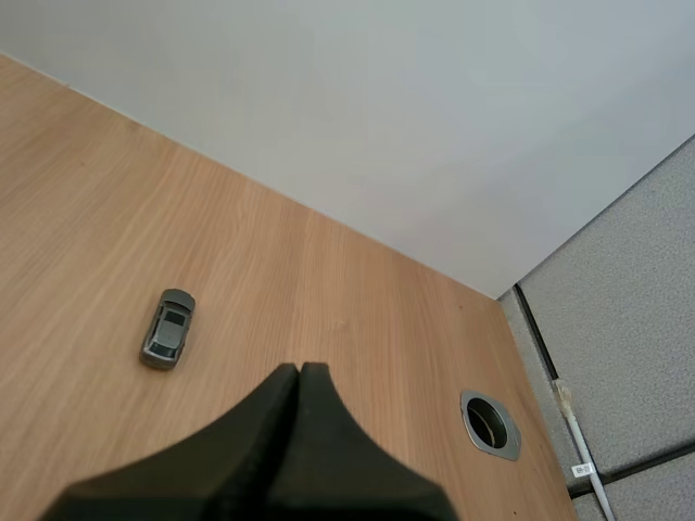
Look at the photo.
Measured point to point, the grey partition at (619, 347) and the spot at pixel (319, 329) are thirty-three centimetres apart.
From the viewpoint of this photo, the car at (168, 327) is thirty centimetres away.
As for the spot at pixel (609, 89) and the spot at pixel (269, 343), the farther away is the spot at pixel (609, 89).
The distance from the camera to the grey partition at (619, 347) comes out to forty-six centimetres.
